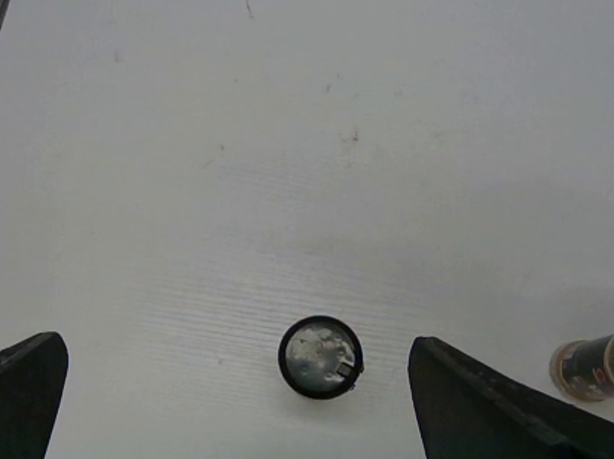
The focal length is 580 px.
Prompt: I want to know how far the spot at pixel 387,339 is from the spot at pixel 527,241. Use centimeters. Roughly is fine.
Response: 12cm.

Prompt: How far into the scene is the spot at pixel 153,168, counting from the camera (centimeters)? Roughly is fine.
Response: 42cm.

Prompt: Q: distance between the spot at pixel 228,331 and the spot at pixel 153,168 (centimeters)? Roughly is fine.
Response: 13cm.

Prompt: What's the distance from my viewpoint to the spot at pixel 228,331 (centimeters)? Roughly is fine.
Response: 38cm.

